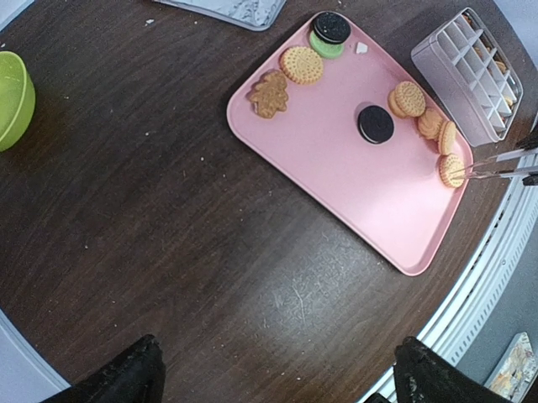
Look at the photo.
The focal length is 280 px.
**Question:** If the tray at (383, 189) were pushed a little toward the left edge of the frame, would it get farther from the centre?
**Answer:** no

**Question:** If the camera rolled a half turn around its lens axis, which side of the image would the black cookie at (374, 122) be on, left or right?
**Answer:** left

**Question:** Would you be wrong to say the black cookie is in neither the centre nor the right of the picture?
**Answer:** yes

